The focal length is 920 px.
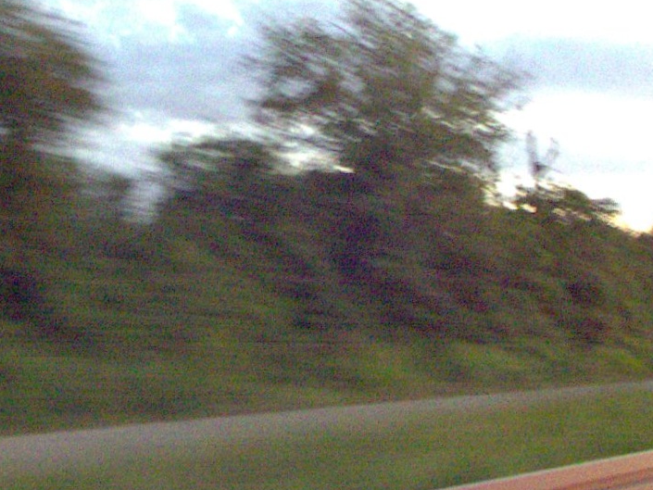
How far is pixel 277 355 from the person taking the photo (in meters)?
16.3

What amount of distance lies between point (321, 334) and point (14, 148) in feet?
22.1

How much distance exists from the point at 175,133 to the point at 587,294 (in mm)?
13858

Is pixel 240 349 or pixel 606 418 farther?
pixel 240 349

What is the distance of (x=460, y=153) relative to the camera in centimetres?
2297

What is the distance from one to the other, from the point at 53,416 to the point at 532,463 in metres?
6.14

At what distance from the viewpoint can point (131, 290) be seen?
14987mm

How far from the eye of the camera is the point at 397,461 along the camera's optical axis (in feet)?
25.1

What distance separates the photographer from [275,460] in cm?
786

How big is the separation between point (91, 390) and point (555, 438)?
598cm

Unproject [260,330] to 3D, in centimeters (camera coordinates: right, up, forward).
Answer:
(-121, -149, 1671)

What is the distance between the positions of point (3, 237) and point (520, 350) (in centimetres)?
1249

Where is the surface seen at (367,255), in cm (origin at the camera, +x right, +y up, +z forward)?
(87, -23, 2107)

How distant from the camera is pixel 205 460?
7.72m

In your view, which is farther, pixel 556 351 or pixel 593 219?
pixel 593 219

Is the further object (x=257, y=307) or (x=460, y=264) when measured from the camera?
(x=460, y=264)

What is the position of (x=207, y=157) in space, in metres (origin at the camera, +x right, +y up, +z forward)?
(-2.79, 1.97, 21.48)

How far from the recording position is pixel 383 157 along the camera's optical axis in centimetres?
2189

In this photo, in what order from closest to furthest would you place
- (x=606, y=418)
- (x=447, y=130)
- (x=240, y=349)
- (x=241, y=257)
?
(x=606, y=418) < (x=240, y=349) < (x=241, y=257) < (x=447, y=130)

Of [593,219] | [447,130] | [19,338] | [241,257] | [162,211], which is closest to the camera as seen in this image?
[19,338]

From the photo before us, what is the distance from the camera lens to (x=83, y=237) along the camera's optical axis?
17596 millimetres

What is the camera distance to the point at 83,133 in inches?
647

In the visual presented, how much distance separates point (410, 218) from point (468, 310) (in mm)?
2466
